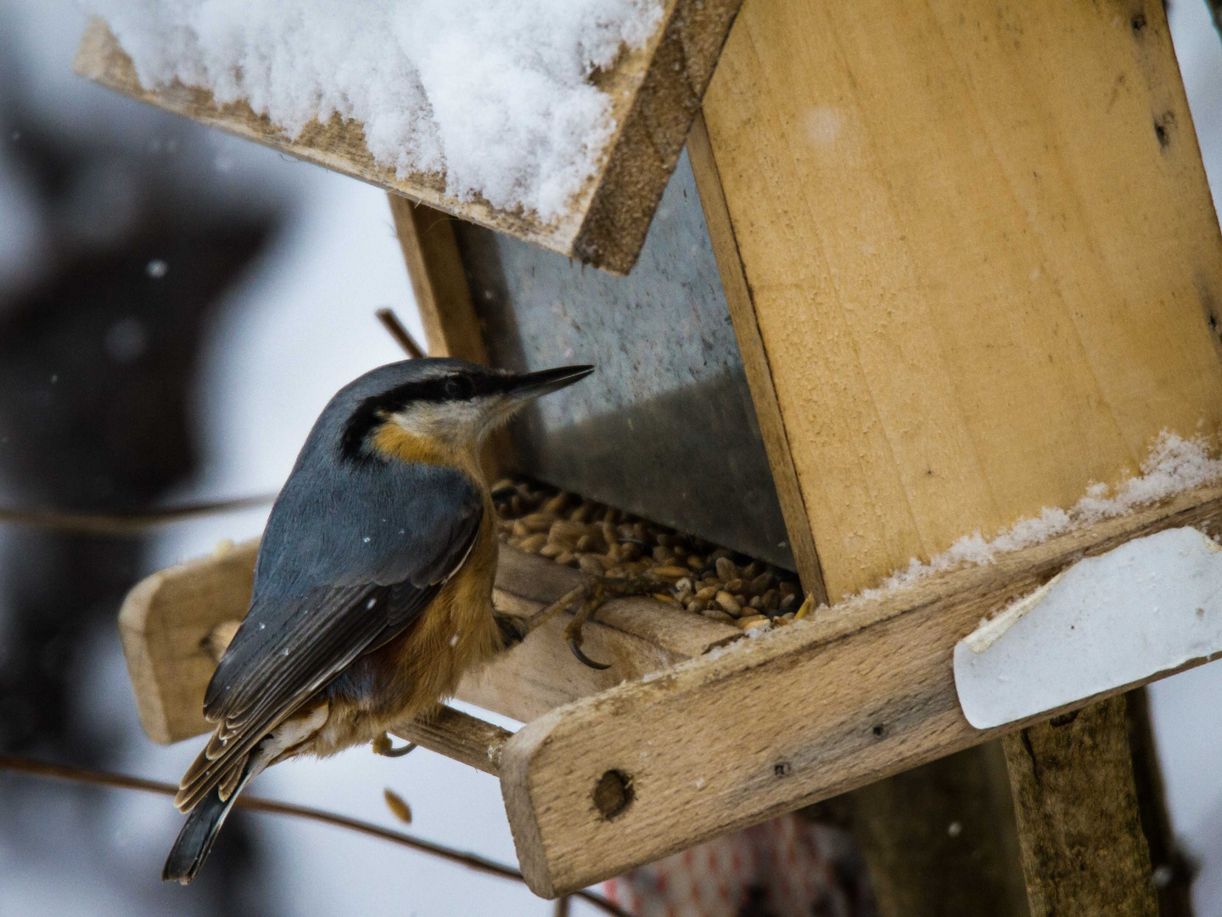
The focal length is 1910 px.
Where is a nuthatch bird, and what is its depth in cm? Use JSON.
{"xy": [363, 580], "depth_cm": 41.3}
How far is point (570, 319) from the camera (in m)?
0.451
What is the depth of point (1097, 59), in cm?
37.5
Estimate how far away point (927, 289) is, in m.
0.365
